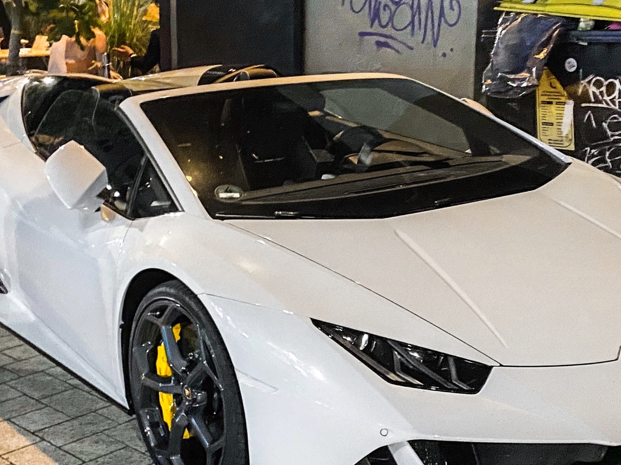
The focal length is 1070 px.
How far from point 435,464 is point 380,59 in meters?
4.89

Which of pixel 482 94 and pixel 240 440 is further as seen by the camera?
pixel 482 94

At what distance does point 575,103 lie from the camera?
6002mm

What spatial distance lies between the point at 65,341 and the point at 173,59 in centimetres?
551

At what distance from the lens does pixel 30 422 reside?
412 cm

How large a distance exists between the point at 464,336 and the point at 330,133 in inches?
55.9

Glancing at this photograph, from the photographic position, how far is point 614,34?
18.8 ft

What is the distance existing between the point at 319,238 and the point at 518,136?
1.37 meters

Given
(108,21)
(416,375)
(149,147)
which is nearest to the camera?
(416,375)

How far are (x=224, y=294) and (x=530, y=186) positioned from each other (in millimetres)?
1291

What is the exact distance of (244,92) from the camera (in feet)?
13.5

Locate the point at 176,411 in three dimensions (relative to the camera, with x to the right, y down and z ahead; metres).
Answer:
(-0.42, 0.56, 3.39)

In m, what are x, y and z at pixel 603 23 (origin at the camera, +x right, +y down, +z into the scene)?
(1.60, -1.15, 5.83)

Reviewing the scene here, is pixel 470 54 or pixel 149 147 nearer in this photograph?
pixel 149 147

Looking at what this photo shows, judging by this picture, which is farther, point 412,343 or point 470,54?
point 470,54

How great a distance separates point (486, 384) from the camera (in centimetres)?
277

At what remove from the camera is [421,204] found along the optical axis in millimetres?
3568

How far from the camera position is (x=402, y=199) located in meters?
3.60

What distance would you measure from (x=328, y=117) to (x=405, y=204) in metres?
0.73

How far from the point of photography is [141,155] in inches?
152

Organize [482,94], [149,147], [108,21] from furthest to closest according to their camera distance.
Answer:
[108,21]
[482,94]
[149,147]

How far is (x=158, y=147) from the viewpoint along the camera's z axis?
12.3ft

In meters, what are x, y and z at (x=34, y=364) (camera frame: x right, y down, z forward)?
(-1.21, 0.58, 4.75)
